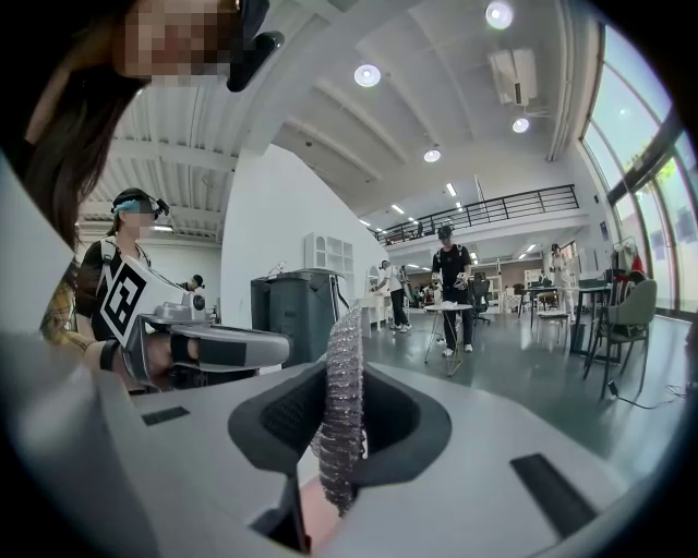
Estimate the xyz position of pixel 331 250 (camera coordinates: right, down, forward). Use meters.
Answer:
(-0.238, -0.562, 2.849)

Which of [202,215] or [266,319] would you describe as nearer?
[266,319]

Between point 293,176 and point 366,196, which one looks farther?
point 366,196

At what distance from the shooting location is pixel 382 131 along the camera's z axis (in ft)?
12.783

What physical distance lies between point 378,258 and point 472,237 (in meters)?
3.012

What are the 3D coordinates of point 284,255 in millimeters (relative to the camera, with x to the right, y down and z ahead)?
(-886, -389, 2316)

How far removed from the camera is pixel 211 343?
102mm

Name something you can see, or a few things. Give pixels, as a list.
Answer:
- plate (317, 516)

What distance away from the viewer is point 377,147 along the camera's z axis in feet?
14.959

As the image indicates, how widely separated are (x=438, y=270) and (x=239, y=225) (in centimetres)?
217.1

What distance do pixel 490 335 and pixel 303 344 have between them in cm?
296.9

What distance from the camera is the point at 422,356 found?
1813 millimetres

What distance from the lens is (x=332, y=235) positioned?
2902 millimetres

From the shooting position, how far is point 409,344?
7.541 feet

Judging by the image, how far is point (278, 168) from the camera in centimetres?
229.5

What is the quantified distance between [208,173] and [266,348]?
9.312 feet

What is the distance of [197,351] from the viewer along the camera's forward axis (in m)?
0.096

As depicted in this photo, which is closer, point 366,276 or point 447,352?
point 447,352
